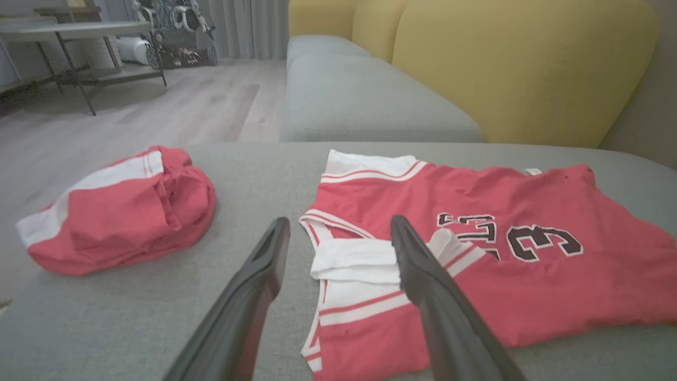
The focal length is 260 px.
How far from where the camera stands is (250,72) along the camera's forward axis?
2607 mm

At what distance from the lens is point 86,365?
17.5 centimetres

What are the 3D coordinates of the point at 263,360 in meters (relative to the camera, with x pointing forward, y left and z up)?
(0.182, 0.054, -0.114)

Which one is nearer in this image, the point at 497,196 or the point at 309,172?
the point at 497,196

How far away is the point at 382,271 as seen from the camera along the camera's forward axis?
22.8 centimetres

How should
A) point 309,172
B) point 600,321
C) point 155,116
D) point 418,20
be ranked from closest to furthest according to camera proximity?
point 600,321 → point 309,172 → point 418,20 → point 155,116

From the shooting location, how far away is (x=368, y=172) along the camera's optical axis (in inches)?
13.07

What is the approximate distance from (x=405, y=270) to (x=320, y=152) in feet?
1.228

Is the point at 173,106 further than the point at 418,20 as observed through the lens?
Yes

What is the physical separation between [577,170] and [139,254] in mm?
574

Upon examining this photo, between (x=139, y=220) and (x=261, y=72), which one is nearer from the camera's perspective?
(x=139, y=220)

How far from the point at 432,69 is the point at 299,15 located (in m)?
2.033

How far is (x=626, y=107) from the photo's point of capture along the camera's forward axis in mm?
653

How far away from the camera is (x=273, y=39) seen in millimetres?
3243

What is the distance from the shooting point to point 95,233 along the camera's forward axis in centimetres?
20.8

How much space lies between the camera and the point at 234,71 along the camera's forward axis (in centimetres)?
260.8

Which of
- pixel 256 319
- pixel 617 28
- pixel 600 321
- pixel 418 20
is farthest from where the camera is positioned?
pixel 418 20

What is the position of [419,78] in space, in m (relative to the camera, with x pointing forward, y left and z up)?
(1.183, -0.373, 0.572)

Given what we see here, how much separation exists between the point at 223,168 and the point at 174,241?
0.166m

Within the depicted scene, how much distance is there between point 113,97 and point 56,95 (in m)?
0.493

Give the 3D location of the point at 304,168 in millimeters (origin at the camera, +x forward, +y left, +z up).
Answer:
(390, 51, 50)

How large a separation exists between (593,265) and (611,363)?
87 millimetres

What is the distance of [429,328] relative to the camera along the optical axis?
0.230 ft
